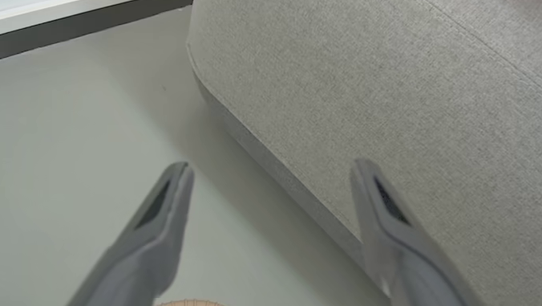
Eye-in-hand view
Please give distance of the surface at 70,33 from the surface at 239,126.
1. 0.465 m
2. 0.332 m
2
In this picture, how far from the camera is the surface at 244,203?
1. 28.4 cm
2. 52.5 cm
2
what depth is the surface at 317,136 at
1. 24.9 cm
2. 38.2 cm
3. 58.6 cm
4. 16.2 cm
2
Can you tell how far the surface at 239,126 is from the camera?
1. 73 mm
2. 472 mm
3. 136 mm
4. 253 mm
2
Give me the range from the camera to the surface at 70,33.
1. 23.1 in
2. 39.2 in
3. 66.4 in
1
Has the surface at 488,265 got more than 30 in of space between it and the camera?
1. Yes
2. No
2
